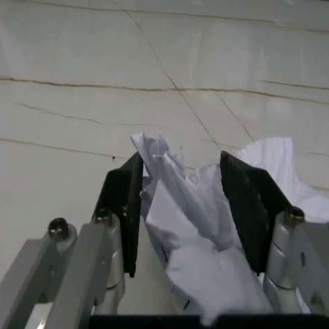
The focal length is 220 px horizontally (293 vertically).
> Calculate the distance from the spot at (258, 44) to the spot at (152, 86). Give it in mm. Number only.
209
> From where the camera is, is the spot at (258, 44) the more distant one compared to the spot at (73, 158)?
Yes
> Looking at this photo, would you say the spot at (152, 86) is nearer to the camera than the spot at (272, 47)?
Yes
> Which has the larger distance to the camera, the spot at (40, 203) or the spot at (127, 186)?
spot at (40, 203)
